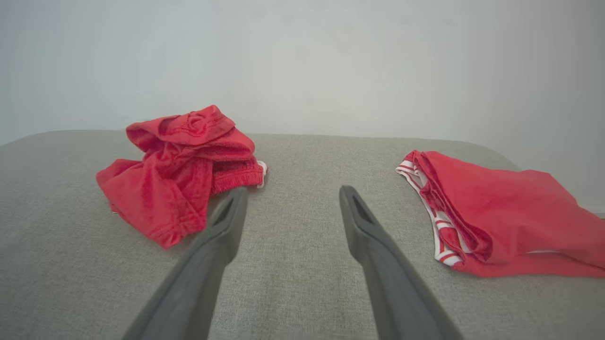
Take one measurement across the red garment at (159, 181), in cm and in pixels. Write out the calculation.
Real span ≈ 13.9 cm
Endpoints: (119, 213), (234, 124)
Apparent span = √((234 − 119)² + (213 − 124)²) = 145 px
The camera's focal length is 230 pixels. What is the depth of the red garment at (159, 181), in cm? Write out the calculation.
Distance from the camera = focal length × real span / apparent span = 230 × 13.9 / 145 = 22.0 cm
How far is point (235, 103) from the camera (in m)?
0.600
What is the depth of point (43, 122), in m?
0.679
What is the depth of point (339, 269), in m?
0.207
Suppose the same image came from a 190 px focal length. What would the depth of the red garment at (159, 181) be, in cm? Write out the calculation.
Distance from the camera = focal length × real span / apparent span = 190 × 13.9 / 145 = 18.2 cm
